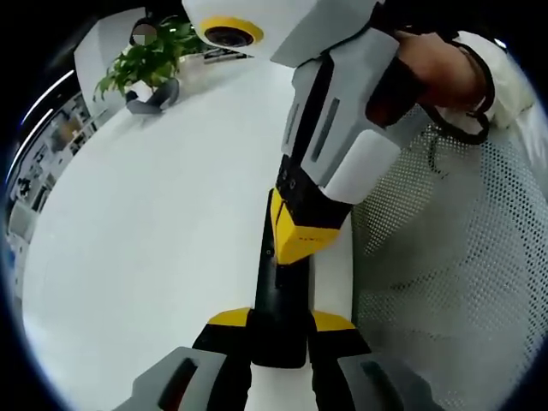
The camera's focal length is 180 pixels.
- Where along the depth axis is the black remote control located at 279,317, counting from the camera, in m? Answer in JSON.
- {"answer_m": 0.102}
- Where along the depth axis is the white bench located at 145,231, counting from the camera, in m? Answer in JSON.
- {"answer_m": 0.160}
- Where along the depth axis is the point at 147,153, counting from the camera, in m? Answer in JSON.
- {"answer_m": 0.244}
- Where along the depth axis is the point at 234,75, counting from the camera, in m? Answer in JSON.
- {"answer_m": 0.529}
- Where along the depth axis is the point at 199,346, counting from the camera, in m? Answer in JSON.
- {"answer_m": 0.061}
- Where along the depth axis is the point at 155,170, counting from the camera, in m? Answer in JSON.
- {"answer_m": 0.216}
